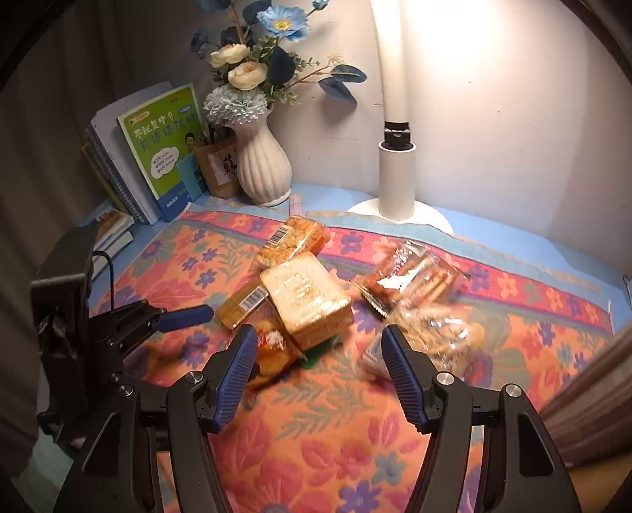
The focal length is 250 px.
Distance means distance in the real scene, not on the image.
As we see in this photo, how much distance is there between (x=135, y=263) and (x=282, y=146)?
35.0 centimetres

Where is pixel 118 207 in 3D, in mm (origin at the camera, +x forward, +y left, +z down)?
(516, 543, -140)

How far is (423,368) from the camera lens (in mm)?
81

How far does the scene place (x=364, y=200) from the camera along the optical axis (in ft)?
1.331

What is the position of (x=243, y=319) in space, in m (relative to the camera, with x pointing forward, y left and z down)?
(0.244, 0.075, 0.065)

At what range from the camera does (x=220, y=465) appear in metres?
0.144

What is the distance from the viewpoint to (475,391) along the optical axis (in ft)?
0.217

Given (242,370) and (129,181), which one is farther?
(129,181)

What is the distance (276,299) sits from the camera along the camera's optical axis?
0.202 metres

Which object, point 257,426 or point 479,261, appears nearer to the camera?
point 257,426

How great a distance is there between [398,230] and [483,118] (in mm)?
202

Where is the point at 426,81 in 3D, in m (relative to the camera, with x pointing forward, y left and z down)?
(0.243, -0.145, -0.230)

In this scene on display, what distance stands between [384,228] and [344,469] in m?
0.250

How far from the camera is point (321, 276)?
212mm

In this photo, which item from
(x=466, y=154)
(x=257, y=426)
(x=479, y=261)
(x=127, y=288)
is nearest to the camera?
(x=257, y=426)

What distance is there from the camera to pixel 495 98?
205 millimetres

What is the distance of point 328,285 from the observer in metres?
0.203

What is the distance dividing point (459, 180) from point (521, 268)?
0.160m

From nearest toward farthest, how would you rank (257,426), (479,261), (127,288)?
(257,426)
(479,261)
(127,288)

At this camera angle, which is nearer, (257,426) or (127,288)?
(257,426)

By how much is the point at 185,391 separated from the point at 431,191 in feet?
1.286

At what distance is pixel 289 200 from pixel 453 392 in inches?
16.10

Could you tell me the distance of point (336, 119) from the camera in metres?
0.352
